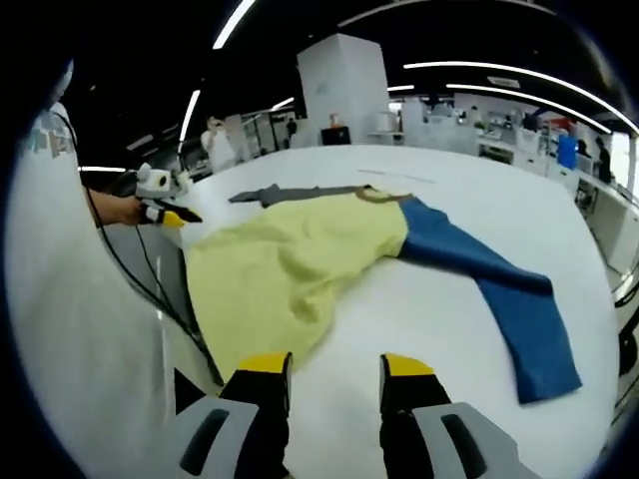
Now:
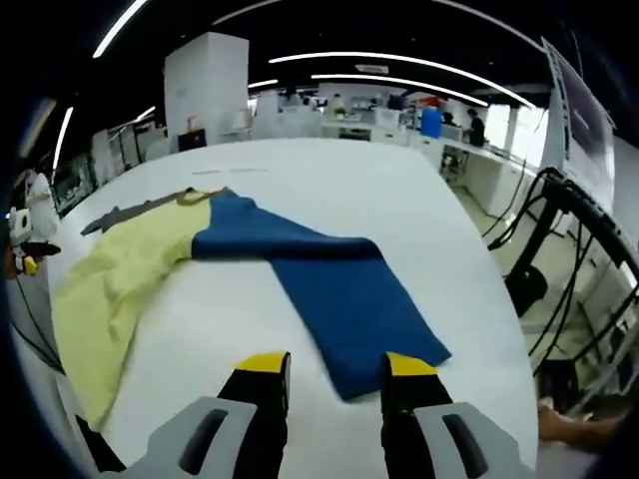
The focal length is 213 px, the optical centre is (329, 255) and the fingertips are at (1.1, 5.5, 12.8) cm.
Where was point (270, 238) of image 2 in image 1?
[474, 256]
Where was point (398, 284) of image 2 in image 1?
[561, 322]
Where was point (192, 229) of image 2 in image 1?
[393, 228]
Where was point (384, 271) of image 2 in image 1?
[554, 309]
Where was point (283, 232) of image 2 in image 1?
[482, 253]
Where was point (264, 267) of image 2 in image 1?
[470, 284]
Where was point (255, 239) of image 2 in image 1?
[461, 255]
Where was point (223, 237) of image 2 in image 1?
[429, 244]
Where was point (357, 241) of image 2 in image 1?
[541, 278]
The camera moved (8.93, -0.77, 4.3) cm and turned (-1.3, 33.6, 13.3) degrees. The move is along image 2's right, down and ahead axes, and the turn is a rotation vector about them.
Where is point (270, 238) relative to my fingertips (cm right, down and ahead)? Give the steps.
In image 1: (474, 256)
Lens distortion: too large to triangulate
Depth ≈ 22.3 cm
Right of the camera ≈ -6.4 cm
Down from the camera ≈ -1.9 cm
From the fingertips = (right, down, depth) - fingertips = (-6.4, -1.9, 22.3) - (1.1, 5.5, 12.8) = (-7.5, -7.4, 9.5) cm
Would the fingertips close on that exact spot? no
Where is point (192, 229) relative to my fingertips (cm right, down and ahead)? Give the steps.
In image 1: (393, 228)
Lens distortion: too large to triangulate
Depth ≈ 24.7 cm
Right of the camera ≈ -18.9 cm
Down from the camera ≈ -3.7 cm
From the fingertips = (right, down, depth) - fingertips = (-18.9, -3.7, 24.7) - (1.1, 5.5, 12.8) = (-20.0, -9.2, 11.9) cm
Would the fingertips close on that exact spot? no
